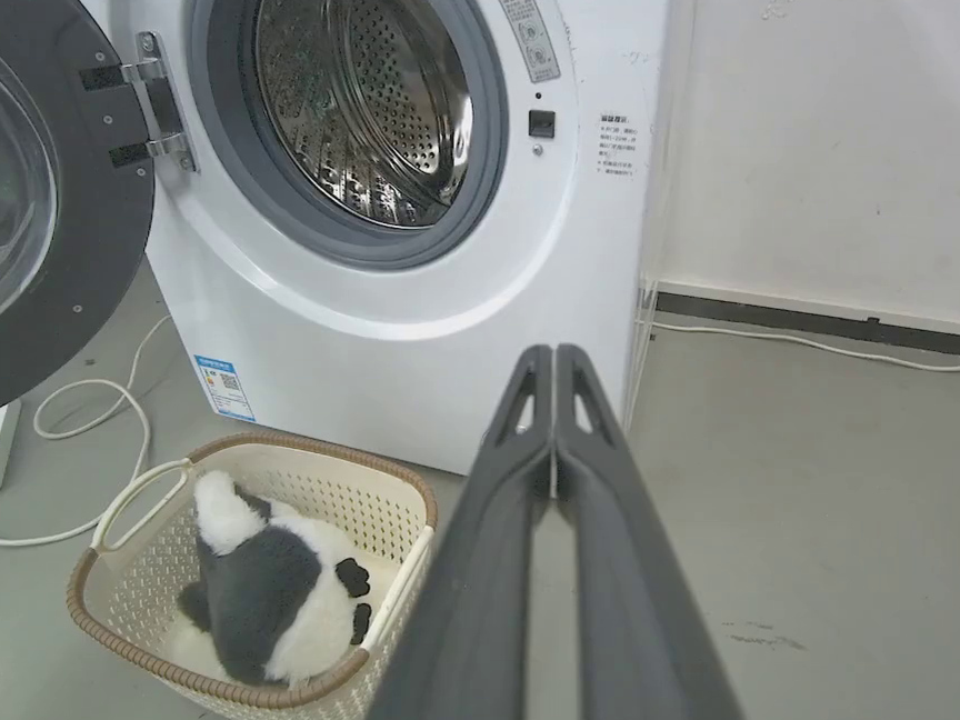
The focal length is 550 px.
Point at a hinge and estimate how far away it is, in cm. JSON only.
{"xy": [146, 75], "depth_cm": 53.5}
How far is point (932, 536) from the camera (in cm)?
68.0
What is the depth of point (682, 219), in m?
1.003
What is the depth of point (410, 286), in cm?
59.7
